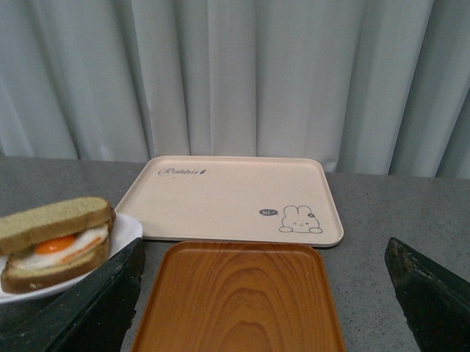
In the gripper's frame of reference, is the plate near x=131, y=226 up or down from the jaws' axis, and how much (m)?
The TCP, moving up or down in the end effector's frame to center on the plate near x=131, y=226, needs to go 0.202 meters down.

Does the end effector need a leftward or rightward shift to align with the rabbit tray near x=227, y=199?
Easy: left.

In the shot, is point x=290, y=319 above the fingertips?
No.

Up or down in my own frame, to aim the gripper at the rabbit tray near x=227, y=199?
For pointing at the rabbit tray near x=227, y=199, the required vertical shift in gripper coordinates is down.

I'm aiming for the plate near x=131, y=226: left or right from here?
Looks like left.

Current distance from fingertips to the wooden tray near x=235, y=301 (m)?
Around 0.286 meters, I'd say.

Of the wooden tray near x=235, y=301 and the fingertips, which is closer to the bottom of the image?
The wooden tray near x=235, y=301 is nearer the bottom of the image than the fingertips.

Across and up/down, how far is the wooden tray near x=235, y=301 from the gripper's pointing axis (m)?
Move the gripper 0.008 meters left and 0.238 meters down.

